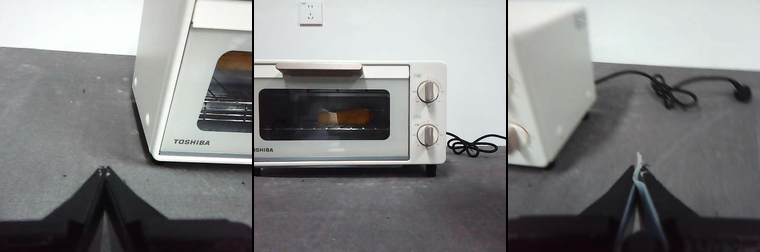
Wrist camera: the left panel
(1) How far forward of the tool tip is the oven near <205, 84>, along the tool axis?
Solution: 124 mm along the approach axis.
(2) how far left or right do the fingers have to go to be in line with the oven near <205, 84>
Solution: It comes to 96 mm right.
